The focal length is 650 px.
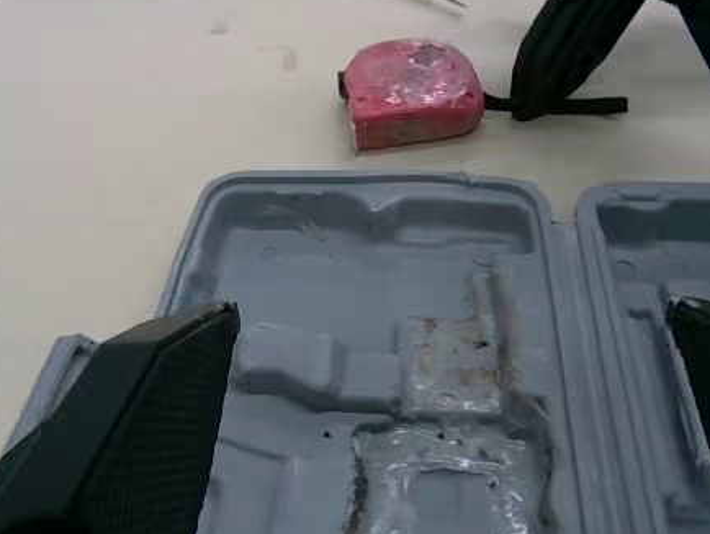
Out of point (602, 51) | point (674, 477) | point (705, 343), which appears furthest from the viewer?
point (602, 51)

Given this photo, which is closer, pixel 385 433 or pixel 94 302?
pixel 385 433

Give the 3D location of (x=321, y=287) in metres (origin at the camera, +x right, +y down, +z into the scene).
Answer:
(-0.012, 0.007, 0.223)

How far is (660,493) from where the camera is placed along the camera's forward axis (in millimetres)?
158

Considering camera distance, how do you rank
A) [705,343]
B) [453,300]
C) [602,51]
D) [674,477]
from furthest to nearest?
[602,51]
[453,300]
[674,477]
[705,343]

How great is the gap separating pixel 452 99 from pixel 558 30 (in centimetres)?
5.4

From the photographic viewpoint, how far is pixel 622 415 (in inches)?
6.71

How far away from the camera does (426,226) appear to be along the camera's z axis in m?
0.23

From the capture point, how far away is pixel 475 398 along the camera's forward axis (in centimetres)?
18.4

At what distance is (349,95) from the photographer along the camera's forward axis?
0.28 meters

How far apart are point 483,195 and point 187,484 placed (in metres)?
0.17

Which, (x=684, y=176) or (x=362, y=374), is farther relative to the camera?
(x=684, y=176)

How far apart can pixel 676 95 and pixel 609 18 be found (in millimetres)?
66

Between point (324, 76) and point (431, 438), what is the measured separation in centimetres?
20.4

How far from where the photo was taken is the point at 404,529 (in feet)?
0.56

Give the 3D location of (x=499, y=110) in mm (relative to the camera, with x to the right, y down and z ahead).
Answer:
(66, -73, 293)

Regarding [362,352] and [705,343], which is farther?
[362,352]

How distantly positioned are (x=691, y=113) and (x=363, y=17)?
0.18m

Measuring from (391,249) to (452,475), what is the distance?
0.283ft

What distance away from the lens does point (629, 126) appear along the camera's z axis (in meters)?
0.28

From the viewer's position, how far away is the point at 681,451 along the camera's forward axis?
16.7 cm

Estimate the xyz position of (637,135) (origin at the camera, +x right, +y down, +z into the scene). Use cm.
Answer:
(12.6, -5.9, 27.8)

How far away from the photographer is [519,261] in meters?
0.21
